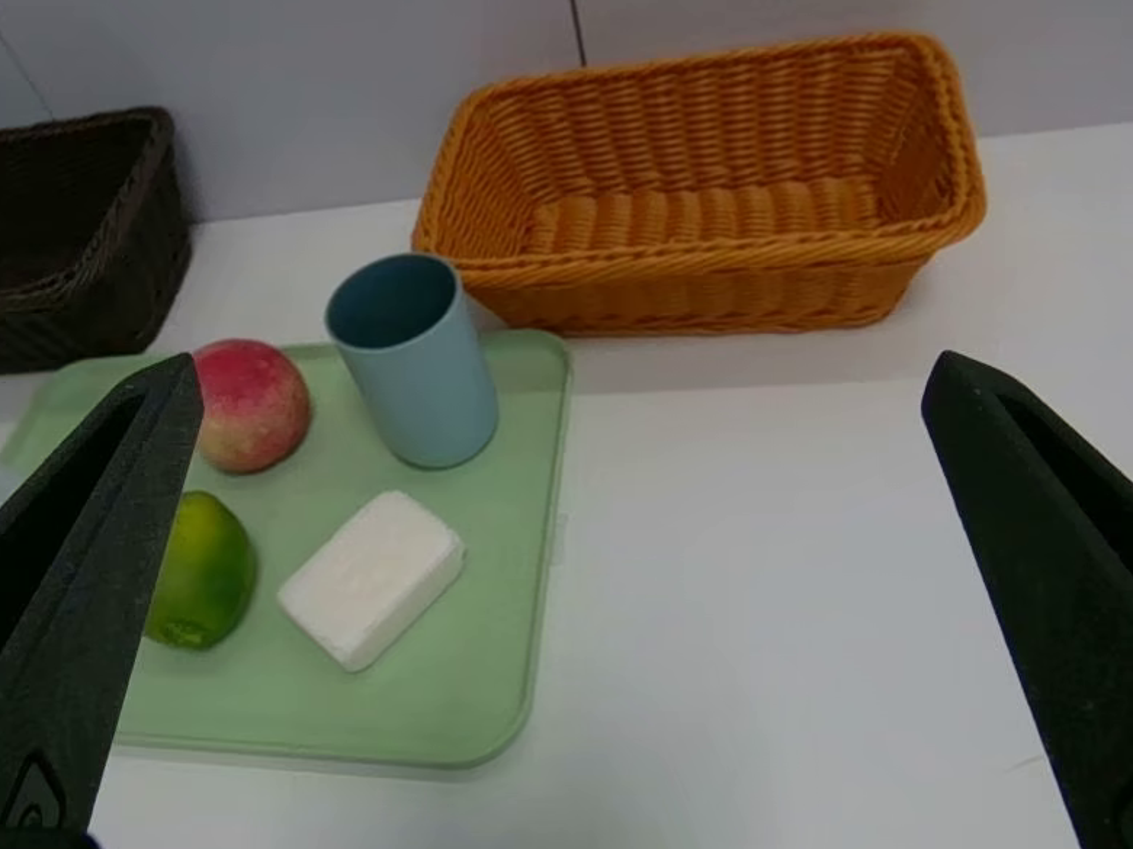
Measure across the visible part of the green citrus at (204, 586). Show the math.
Real span ~ 7.2 cm
Edge pixels: (186, 648), (228, 508)
Span in the image = sqrt((228 - 186)**2 + (648 - 508)**2) = 146 px
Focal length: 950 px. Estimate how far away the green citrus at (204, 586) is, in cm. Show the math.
Distance from the camera = focal length * real span / span in the image = 950 * 7.2 / 146 = 46.8 cm
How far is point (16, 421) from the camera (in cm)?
64.6
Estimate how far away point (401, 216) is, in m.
0.691
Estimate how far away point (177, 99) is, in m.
0.678
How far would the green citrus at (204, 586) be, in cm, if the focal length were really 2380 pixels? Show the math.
Distance from the camera = focal length * real span / span in the image = 2380 * 7.2 / 146 = 117.4 cm
